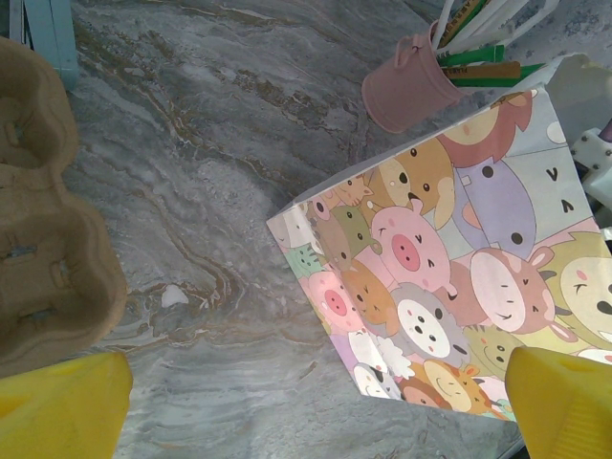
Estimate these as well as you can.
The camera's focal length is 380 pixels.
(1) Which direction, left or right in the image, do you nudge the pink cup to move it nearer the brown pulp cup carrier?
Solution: left
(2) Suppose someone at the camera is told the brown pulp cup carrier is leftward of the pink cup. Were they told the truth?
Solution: yes
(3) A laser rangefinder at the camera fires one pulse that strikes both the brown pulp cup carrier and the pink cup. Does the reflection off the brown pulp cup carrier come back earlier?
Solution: yes
